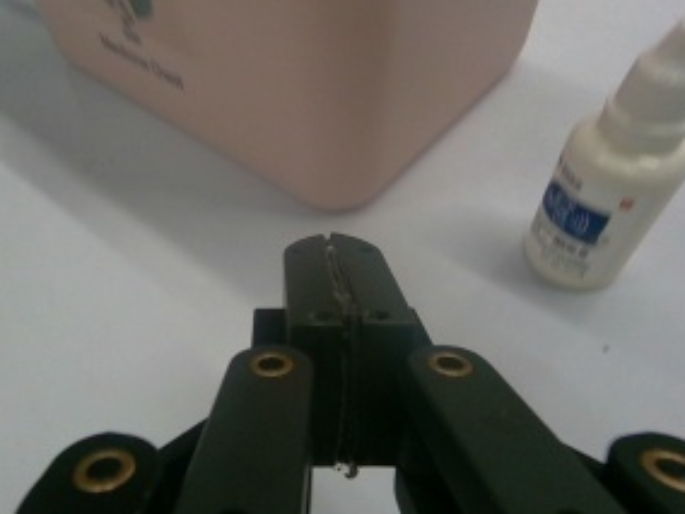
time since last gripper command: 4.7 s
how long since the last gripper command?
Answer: 4.7 s
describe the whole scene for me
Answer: A black gripper with brass-coloured pivot rings points out over a white surface, its jaws closed. Ahead of it is a pinkish container with rounded corners and some dark printing, partly out of frame. A small white bottle with a blue patch on its label stands on the right.
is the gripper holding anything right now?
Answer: No, the jaws are closed with nothing visible between them.
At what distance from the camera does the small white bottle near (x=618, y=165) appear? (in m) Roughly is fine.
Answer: 0.14
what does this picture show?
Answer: A closed black gripper over a white surface, with a pinkish box-like container ahead and a small white bottle to the right.
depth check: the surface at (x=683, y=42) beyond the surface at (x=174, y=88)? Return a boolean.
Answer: false
